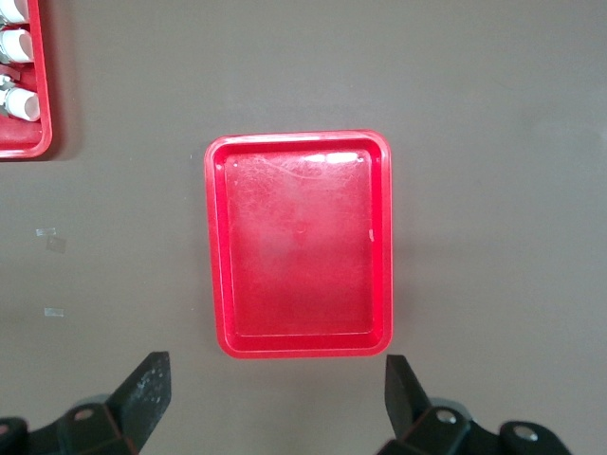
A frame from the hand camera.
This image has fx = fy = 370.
<question>How far in front of the end effector tip, along its axis, is the shallow red tray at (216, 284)?</question>
<answer>384 mm</answer>
<question>Lateral offset, tool tip to the shallow red tray?</question>
<answer>Left 120 mm</answer>
